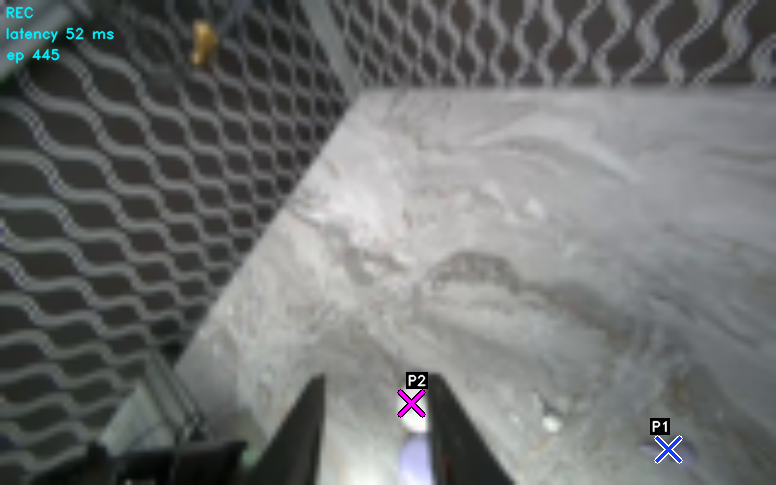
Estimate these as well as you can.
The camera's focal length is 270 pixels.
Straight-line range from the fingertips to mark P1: 31.4 cm.
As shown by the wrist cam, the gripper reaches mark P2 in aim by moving down.
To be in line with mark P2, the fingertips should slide 4.5 cm right.
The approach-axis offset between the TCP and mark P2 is 13.2 cm.
